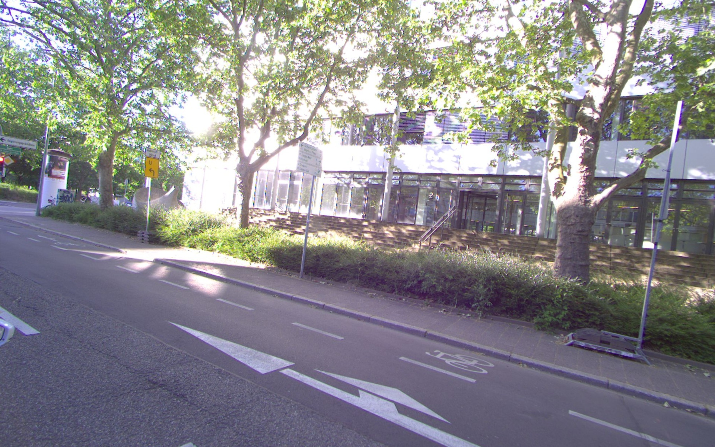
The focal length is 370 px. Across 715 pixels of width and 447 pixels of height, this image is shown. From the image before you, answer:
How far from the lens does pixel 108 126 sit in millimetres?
15969

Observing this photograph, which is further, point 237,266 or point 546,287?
point 237,266

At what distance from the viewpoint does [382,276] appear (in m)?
9.20

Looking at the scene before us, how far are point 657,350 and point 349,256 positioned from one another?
7034 mm

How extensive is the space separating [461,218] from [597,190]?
14.5m

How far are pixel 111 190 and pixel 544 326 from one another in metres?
19.8

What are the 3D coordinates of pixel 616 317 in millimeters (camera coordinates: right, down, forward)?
(4752, 1497, 6776)

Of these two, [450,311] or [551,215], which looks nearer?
[450,311]

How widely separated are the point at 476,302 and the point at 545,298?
1336 mm

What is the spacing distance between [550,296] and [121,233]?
54.6 ft

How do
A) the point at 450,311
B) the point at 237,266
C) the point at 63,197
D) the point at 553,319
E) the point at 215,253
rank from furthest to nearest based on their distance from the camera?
1. the point at 63,197
2. the point at 215,253
3. the point at 237,266
4. the point at 450,311
5. the point at 553,319

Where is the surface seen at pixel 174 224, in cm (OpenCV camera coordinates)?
(-687, -32, 1369)

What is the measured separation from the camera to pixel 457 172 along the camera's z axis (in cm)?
2137

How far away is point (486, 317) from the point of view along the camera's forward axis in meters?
7.70

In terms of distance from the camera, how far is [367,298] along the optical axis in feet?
28.2

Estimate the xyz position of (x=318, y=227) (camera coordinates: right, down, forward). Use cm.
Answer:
(-219, -31, 1967)

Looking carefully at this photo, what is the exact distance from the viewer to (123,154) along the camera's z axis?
1971 centimetres

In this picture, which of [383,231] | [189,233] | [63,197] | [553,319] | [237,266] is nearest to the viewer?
[553,319]

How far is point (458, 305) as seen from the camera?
323 inches

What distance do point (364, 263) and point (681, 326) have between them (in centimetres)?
646

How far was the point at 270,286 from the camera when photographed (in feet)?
28.8

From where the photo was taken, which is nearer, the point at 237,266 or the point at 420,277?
the point at 420,277

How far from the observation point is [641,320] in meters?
6.58
